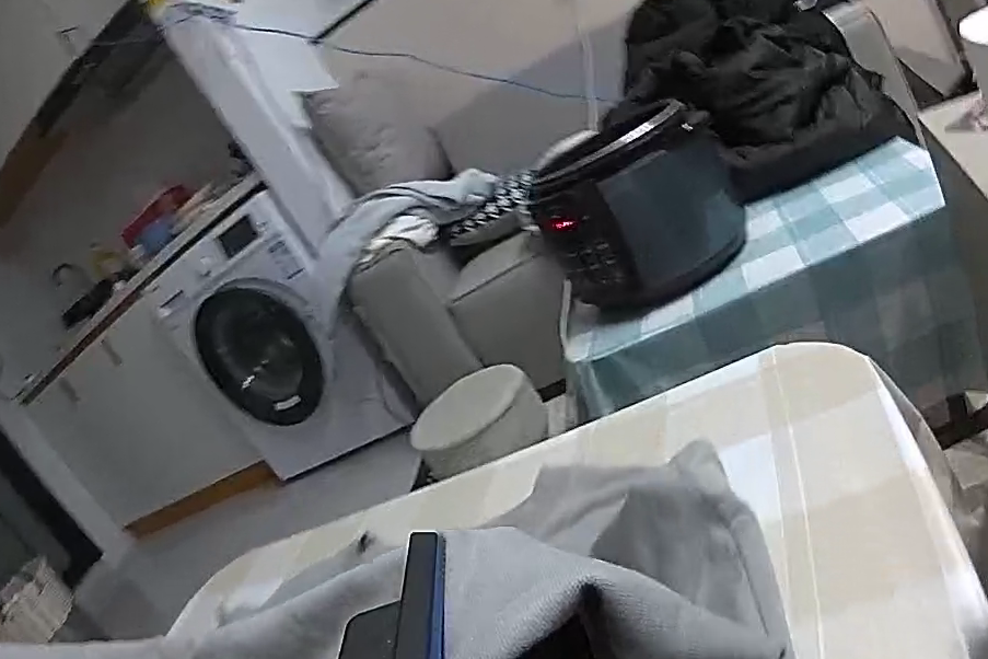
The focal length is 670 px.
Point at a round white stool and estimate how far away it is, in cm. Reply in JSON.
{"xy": [489, 413], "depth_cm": 146.6}
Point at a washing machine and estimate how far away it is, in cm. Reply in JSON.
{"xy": [301, 383], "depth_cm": 218.8}
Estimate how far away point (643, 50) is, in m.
1.659
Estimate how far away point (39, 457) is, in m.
2.899
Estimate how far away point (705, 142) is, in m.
0.854
